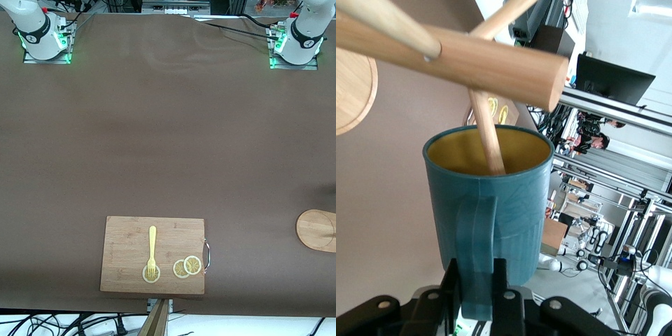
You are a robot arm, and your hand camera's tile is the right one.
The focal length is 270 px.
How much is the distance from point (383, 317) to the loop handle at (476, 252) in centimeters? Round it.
4

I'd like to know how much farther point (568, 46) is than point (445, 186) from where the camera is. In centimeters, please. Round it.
75

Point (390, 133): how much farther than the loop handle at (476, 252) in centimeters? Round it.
32

